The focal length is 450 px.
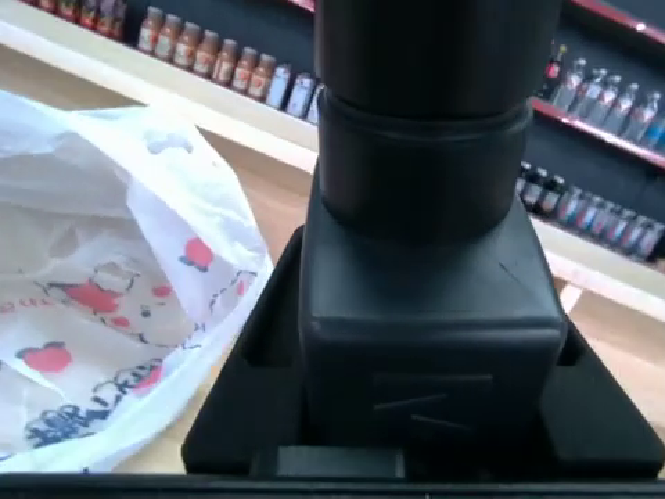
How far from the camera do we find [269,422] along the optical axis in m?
0.072

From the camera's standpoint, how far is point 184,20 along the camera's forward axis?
1.942 meters

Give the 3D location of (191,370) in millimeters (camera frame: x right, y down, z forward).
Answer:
(-89, 78, 301)

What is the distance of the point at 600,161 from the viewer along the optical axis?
188.6 cm

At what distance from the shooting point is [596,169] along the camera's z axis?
6.244 feet

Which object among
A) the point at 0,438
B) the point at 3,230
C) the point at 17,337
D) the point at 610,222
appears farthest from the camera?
the point at 610,222

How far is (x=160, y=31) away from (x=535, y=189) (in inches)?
61.91

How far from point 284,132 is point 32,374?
0.289 meters

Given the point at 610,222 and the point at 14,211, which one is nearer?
the point at 14,211

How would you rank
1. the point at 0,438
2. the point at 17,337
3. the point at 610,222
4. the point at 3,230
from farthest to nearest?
1. the point at 610,222
2. the point at 3,230
3. the point at 17,337
4. the point at 0,438

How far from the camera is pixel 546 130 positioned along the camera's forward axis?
1.894 meters

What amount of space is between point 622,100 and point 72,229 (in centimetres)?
205.1

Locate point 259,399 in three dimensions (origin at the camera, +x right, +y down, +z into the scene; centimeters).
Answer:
(-1.2, 2.4, 7.6)

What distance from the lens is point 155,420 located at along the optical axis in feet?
0.950

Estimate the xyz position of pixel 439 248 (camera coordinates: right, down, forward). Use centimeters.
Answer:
(1.7, 0.0, 7.2)

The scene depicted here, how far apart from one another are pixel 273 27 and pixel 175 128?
69.03 inches

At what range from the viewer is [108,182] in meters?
0.412

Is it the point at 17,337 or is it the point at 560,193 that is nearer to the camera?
the point at 17,337

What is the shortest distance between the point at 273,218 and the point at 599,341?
42.0 centimetres

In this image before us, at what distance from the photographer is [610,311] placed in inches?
20.35

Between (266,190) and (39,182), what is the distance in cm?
22.4

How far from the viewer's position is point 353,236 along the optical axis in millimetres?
74

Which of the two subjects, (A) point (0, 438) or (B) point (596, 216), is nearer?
(A) point (0, 438)
